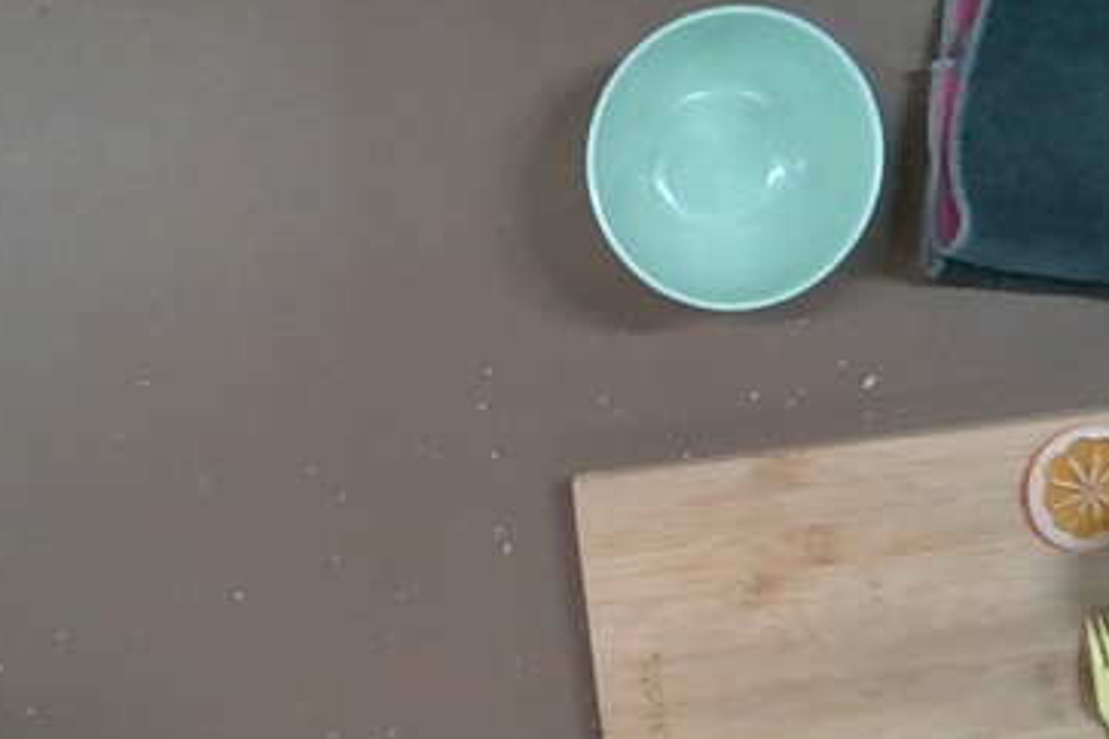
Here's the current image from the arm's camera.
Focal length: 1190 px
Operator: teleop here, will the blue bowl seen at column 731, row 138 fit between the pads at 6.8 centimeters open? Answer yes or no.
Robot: no
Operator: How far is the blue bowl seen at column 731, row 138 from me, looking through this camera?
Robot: 51.5 centimeters
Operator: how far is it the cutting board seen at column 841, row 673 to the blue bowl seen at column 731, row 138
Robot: 25.1 centimeters
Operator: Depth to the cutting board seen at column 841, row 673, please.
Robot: 55.9 centimeters
